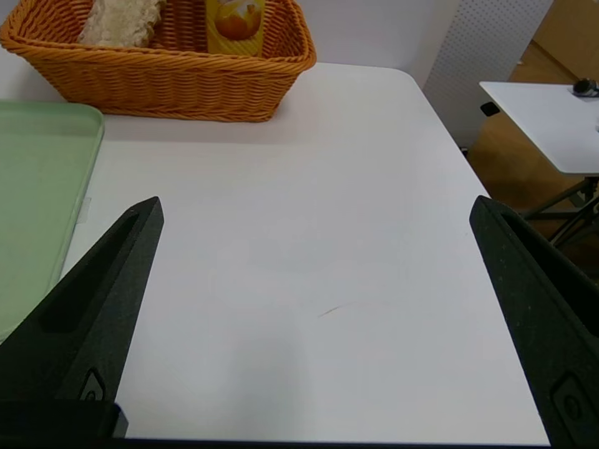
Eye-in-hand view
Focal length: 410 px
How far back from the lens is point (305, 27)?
About 45.5cm from the camera.
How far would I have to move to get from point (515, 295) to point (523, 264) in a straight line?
approx 0.9cm
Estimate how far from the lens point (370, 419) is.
The camera is 25.5cm from point (370, 419).
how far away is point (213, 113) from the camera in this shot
44.5cm from the camera.
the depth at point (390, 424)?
Around 25.5cm.
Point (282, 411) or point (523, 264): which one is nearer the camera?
Point (523, 264) is closer to the camera.
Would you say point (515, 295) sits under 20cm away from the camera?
Yes.
